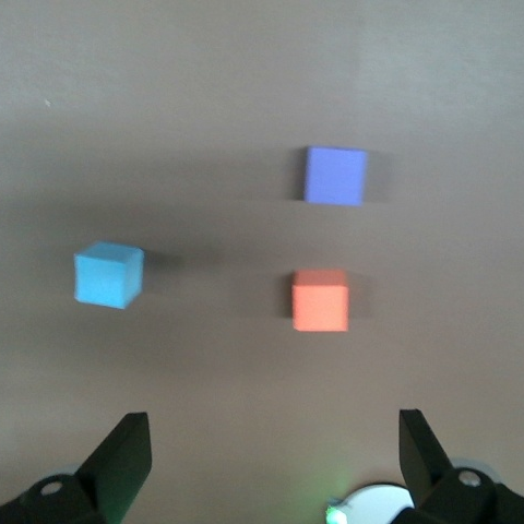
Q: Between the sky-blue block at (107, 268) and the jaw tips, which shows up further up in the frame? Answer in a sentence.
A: In the frame, the sky-blue block at (107, 268) appears further up.
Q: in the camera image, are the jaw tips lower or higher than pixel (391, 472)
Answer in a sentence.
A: The jaw tips are higher in the camera image.
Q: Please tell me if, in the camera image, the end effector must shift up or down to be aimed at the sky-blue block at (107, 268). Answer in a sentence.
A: Seen from the hand camera, aiming at the sky-blue block at (107, 268) calls for a shift up.
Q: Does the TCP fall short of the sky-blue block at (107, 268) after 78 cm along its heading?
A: No.
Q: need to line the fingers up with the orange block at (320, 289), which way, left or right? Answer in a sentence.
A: To center on the orange block at (320, 289), the arm must translate right.
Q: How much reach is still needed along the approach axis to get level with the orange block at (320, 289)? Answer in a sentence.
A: Counting only the direction the gripper points, the orange block at (320, 289) is ahead of the jaw tips by 35.1 cm.
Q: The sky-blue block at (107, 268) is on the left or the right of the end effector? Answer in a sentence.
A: To reach the sky-blue block at (107, 268), the hand has to go left.
